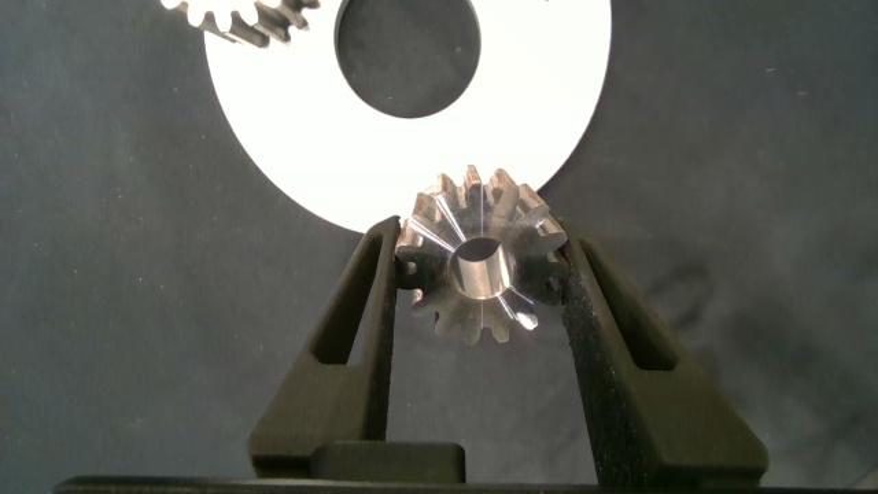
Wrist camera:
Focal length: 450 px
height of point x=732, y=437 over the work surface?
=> about 0.118 m
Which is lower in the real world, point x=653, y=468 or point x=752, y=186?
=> point x=752, y=186
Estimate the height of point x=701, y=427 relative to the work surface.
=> about 0.116 m
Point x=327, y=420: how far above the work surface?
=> about 0.113 m
